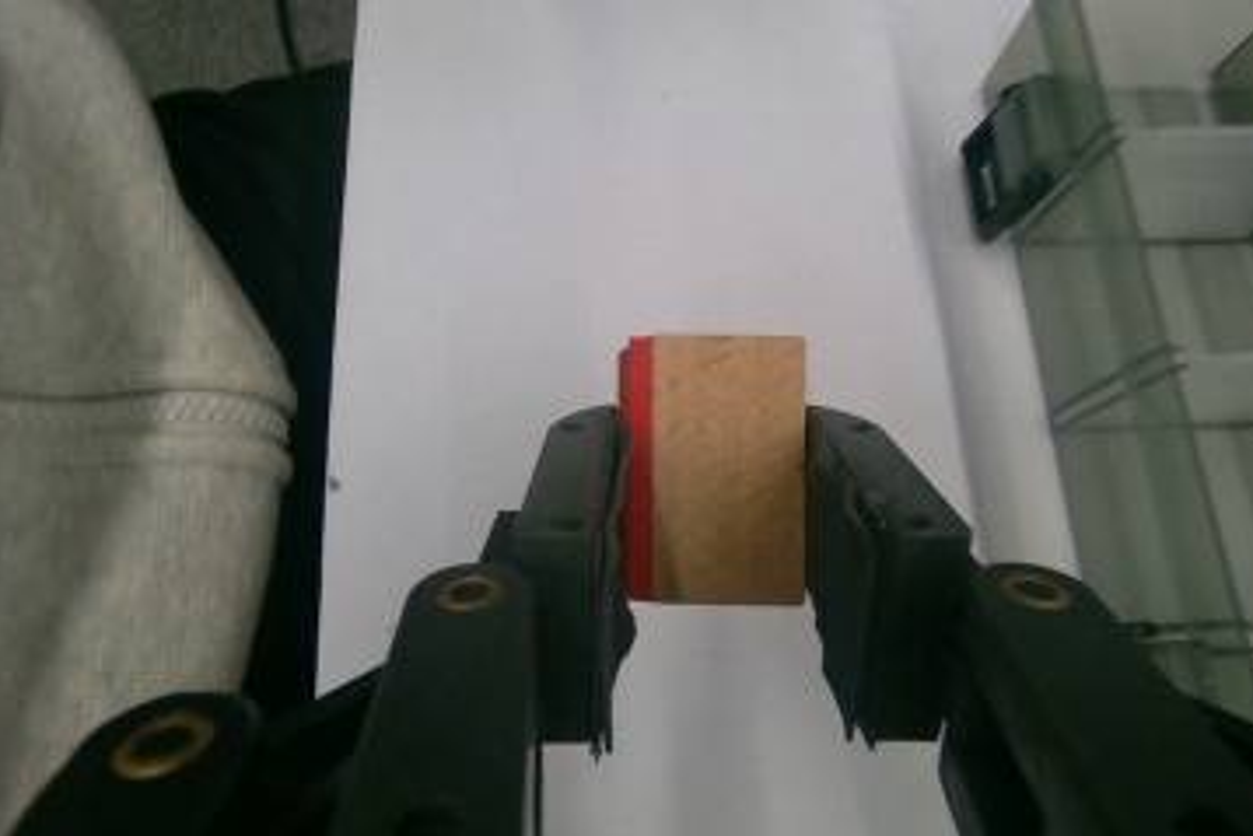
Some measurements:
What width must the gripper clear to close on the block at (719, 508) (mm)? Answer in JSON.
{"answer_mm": 20}
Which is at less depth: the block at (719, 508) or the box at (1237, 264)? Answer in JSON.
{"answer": "block"}
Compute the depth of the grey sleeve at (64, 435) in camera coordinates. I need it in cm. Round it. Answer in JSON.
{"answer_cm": 18}
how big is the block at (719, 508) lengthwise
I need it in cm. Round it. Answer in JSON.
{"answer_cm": 3}
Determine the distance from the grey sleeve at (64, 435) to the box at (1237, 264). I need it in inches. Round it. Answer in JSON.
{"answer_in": 11}
